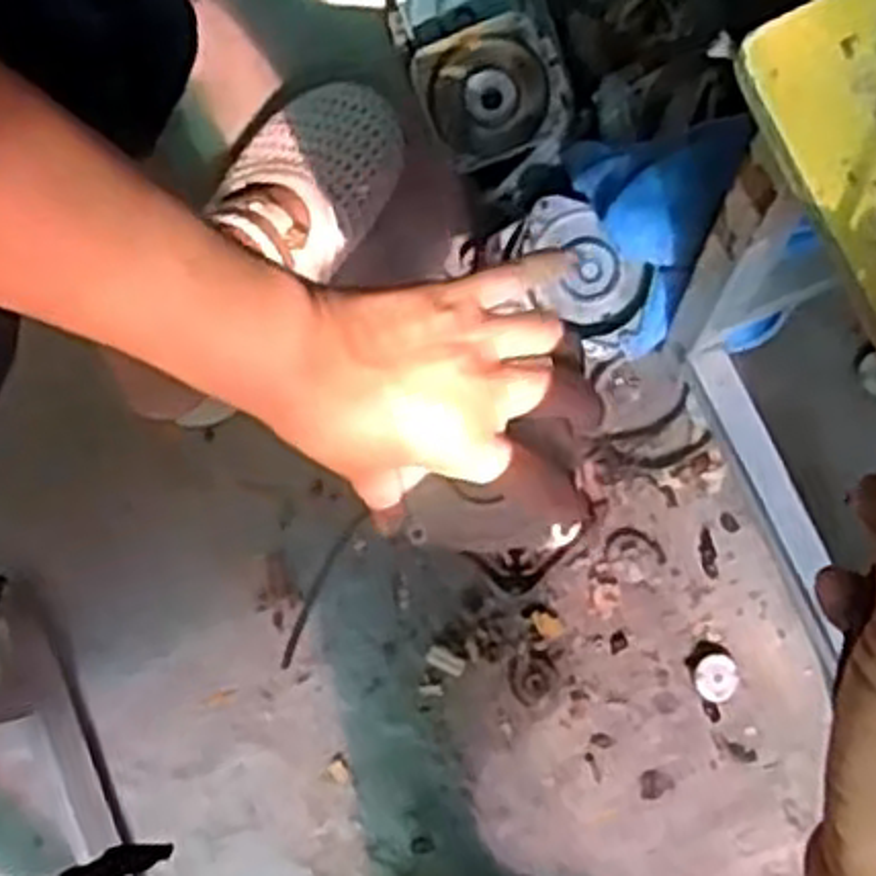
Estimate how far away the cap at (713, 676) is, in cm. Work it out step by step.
Edges: (717, 653), (717, 705)
Real size ≈ 3.3 cm
Size in the image = 705 − 653 = 52 px
Focal length ≈ 1280 px
Depth = focal length × real size / size in the image = 1280 × 3.3 / 52 = 81.2 cm
